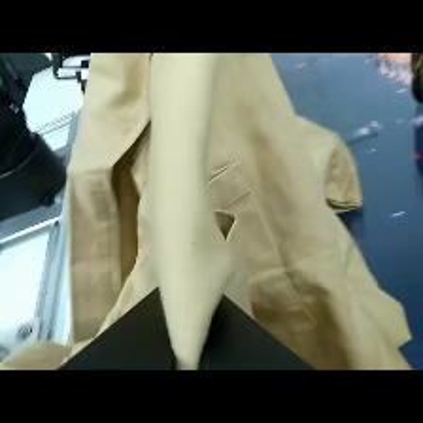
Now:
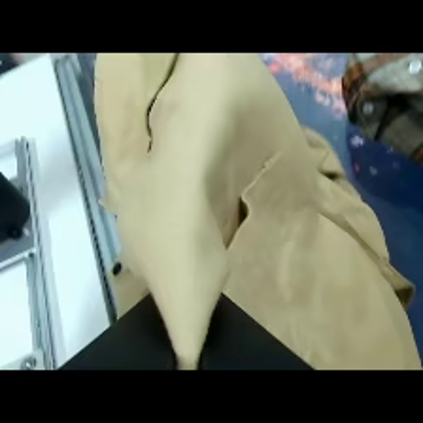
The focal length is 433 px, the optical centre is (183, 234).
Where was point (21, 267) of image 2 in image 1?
[45, 234]
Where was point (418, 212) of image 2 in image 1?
out of view
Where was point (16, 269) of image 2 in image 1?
[40, 235]
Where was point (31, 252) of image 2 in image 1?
[57, 220]
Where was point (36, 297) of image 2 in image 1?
[51, 265]
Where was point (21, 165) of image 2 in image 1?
[71, 139]
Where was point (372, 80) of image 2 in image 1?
out of view
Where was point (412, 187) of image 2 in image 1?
out of view
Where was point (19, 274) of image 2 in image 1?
[42, 241]
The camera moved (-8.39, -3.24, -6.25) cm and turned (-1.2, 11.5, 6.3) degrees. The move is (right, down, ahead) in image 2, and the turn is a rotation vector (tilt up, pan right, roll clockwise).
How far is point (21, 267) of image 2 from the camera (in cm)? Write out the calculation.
Same point in image 1: (45, 234)
Lens distortion: small
Without the rotation = (45, 234) rotated by (1.2, -11.5, -6.3) degrees = (-58, 246)
Parallax in x = -58 - 21 = -79 px
Pixels from centre = -58 - 183 = -241 px
Depth = (focal length · move right - pixels from centre · move ahead) / parallax = (433 · (-8.39) - (-241) · (-6.25)) / (-79) = (-3632.87 - 1506.25) / (-79) = -5139.12 / (-79) = 65.1 cm
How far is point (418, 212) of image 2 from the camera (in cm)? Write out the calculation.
Same point in image 1: out of view, so can't triangulate
Depth ≈ 49.8 cm
